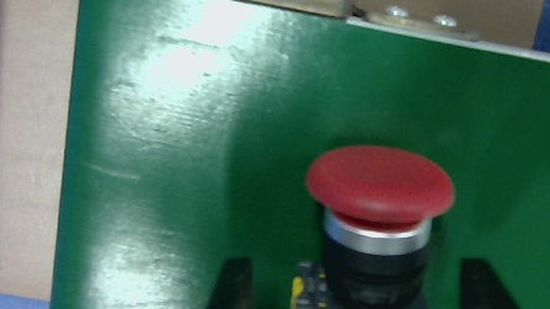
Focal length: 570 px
### What length does the glossy red mushroom-capped button have?
a: 1.1 inches
b: 0.7 inches
c: 0.5 inches
d: 1.6 inches
d

